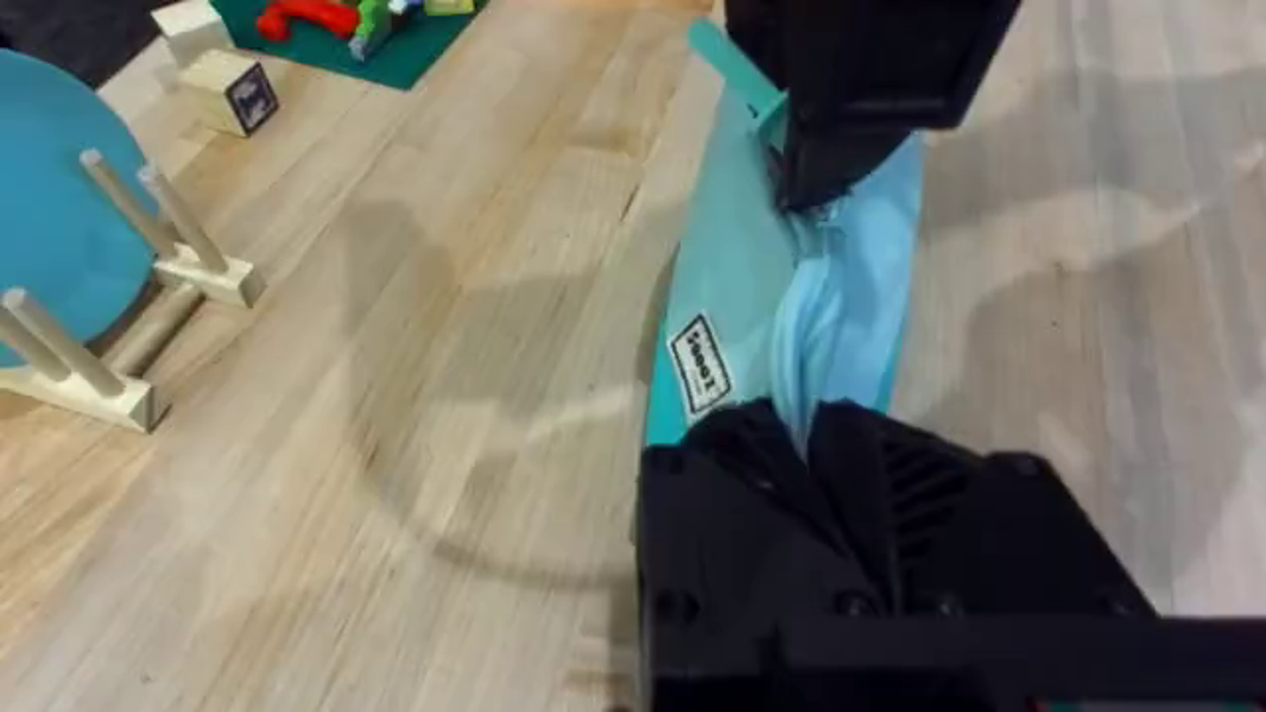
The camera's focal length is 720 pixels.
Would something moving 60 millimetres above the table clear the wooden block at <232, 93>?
yep

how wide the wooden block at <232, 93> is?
approx. 40 millimetres

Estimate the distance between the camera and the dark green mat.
approx. 426 millimetres

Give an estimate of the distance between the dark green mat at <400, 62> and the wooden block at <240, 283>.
approx. 185 millimetres

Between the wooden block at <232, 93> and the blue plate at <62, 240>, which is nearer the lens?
the blue plate

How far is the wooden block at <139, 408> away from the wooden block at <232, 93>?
approx. 180 millimetres

